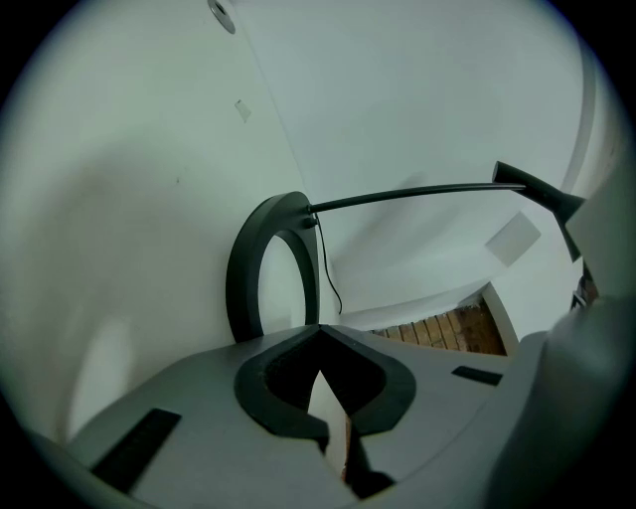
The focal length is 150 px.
**If I'm looking through this camera, how far away is the spot at pixel (238, 272), in inches?**
3.2

**Which has the larger distance to the camera, the spot at pixel (400, 274) or the spot at pixel (294, 163)?**
spot at pixel (400, 274)

**Which is the closer of the two, the spot at pixel (323, 193) or the spot at pixel (382, 315)?**
spot at pixel (323, 193)

**How far back from the lens is the spot at pixel (350, 223), in inches?**
14.7

**Tell me the distance from the viewpoint to the spot at pixel (368, 275). In inches, please.**
19.6

